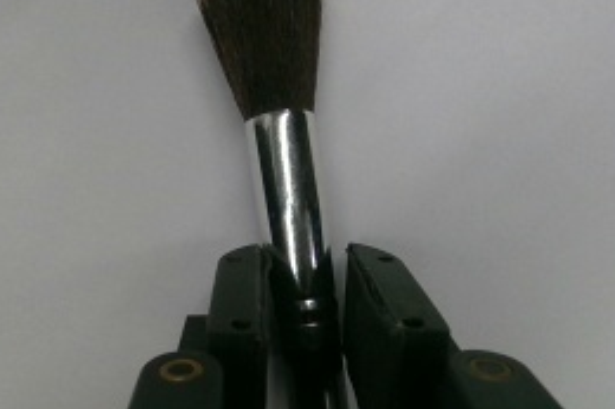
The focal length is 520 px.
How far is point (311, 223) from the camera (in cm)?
8.9
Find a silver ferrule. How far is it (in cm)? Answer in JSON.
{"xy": [280, 131], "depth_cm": 8.8}
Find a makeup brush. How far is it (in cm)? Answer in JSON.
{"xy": [261, 10], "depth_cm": 8.7}
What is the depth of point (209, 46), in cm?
11.0
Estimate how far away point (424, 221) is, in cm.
10.8
